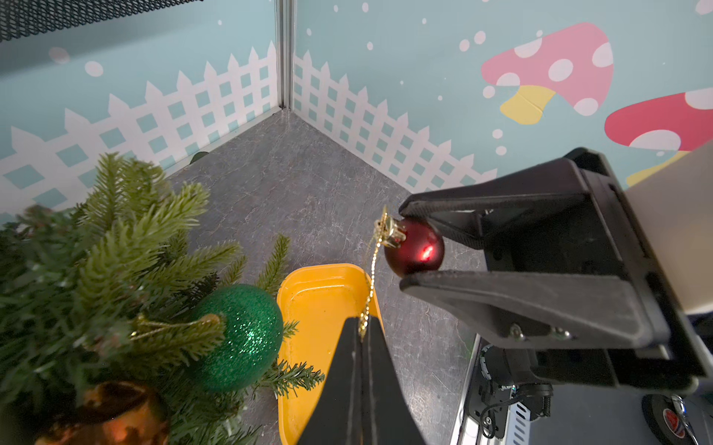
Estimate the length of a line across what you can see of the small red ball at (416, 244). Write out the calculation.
True span ≈ 2.4 cm
Opposite edges: (384, 252), (442, 238)
Span in the image = sqrt((442 - 384)^2 + (252 - 238)^2) = 60 px
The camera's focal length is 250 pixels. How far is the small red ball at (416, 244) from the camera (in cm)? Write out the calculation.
Distance = focal length * true span / span in the image = 250 * 2.4 / 60 = 10.0 cm
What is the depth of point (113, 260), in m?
0.097
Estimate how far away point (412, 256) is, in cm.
9.9
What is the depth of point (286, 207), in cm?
56.2
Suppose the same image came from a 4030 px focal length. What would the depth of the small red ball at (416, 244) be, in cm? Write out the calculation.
Distance = focal length * true span / span in the image = 4030 * 2.4 / 60 = 161.2 cm
